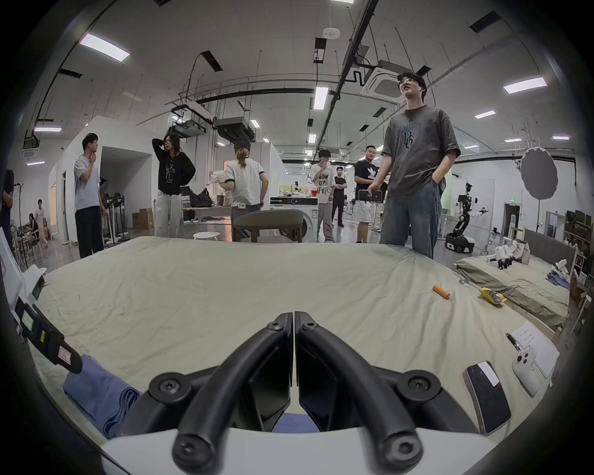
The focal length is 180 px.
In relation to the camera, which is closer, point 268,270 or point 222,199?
point 268,270

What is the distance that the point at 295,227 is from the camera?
1.366 m

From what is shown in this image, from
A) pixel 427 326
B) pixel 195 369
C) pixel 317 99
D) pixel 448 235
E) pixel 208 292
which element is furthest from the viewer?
pixel 317 99

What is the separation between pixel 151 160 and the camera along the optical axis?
387.8 cm

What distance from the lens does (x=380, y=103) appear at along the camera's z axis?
5607mm

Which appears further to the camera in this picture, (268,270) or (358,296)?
(268,270)

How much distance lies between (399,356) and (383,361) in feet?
0.124

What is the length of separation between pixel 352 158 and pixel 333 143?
51.30 inches

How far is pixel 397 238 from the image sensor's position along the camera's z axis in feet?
3.454

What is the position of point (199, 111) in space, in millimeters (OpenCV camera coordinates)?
(-2775, -3581, 3621)

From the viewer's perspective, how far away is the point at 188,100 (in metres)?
3.120

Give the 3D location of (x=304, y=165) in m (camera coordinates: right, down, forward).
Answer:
(0.378, -3.489, 7.992)

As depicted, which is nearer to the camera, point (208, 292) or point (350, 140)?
point (208, 292)

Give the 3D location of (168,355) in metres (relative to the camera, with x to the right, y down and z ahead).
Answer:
(-0.246, 0.225, 0.224)

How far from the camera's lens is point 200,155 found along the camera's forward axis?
18.884 ft

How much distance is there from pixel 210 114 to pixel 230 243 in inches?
208.38

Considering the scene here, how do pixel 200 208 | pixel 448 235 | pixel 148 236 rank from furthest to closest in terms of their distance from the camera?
pixel 448 235
pixel 200 208
pixel 148 236

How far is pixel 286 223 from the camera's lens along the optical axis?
1.308 meters

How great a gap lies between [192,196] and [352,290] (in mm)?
2193

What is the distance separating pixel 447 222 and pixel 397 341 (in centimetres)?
537.2

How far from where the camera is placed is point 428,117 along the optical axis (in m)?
0.698

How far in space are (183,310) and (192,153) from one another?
7.494m

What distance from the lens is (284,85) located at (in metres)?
4.698
